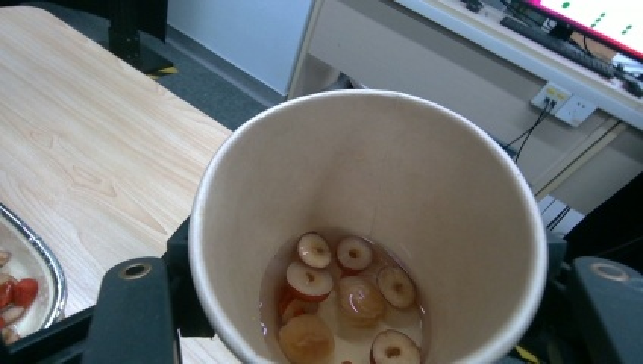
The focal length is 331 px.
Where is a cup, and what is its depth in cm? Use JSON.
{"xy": [364, 152], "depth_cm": 11.4}
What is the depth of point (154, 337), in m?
0.05
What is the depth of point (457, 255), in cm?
9.7
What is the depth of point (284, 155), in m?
0.10
